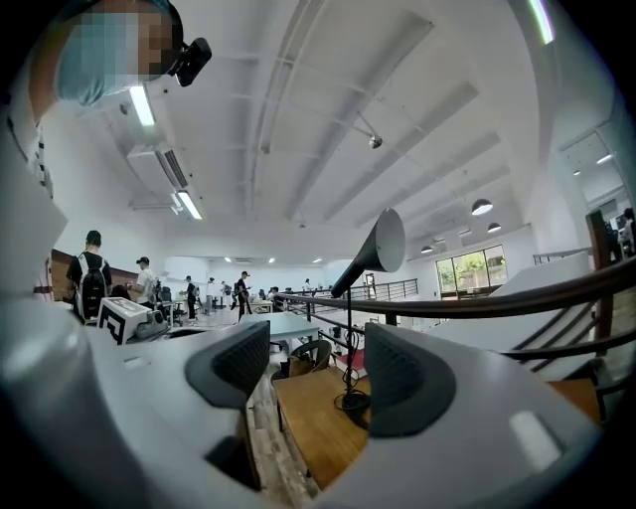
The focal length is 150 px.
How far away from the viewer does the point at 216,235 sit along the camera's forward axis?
443.3cm

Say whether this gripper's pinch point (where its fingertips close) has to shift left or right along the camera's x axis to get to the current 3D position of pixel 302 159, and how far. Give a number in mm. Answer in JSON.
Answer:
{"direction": "left", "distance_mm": 247}

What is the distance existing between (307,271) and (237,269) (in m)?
3.167

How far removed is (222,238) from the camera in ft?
14.750

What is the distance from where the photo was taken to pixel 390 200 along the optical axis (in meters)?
4.700

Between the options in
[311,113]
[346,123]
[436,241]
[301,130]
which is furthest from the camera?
[436,241]

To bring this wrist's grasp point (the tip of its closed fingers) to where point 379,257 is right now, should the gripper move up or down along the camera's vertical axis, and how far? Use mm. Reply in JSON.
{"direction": "up", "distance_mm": 35}

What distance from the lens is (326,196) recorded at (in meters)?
4.483

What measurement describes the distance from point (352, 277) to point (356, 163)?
3600 millimetres

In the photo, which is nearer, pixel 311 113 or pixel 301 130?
pixel 311 113

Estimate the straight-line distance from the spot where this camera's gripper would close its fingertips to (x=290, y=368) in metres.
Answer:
1.283

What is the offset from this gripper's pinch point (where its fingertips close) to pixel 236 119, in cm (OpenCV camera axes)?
(-123.4, -211.4, 165.8)

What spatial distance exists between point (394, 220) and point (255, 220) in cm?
516.3

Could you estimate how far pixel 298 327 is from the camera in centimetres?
141.0

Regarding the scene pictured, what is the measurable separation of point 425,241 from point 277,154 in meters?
6.952

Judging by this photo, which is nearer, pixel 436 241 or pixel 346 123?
pixel 346 123

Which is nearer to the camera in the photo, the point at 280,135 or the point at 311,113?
the point at 311,113

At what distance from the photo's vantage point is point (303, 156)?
2854 mm

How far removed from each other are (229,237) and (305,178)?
3.126 m

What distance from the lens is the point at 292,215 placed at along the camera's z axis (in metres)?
4.929

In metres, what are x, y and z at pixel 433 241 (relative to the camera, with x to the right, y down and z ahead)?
(5.339, -0.393, 5.678)

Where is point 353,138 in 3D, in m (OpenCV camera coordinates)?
(0.767, -2.198, 2.520)

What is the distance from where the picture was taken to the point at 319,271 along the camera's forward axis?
659.6 cm

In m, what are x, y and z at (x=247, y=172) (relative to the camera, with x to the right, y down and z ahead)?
(-1.394, -1.624, 2.796)

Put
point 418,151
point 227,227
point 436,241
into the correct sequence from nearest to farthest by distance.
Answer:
point 418,151 → point 227,227 → point 436,241

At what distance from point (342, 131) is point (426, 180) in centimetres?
299.4

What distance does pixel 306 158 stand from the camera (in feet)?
9.575
